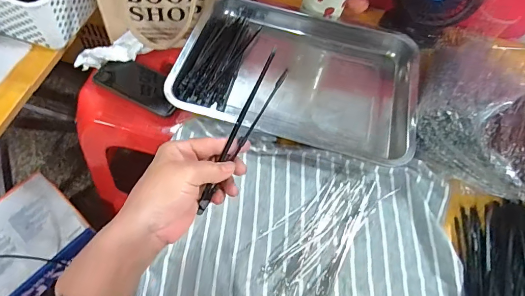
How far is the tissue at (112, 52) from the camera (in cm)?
66.2
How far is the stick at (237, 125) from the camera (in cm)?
36.9
